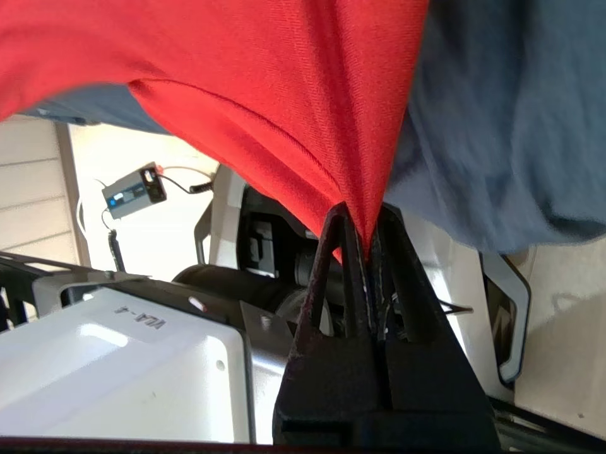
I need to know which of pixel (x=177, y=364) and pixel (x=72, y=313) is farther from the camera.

Pixel (x=72, y=313)

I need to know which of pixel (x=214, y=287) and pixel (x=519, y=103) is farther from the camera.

Pixel (x=214, y=287)

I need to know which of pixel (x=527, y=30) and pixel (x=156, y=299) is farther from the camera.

Pixel (x=156, y=299)

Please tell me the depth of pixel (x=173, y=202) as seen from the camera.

~1193 millimeters

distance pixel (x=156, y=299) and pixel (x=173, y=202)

~831 millimeters

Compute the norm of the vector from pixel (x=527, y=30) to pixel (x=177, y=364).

~305 millimeters

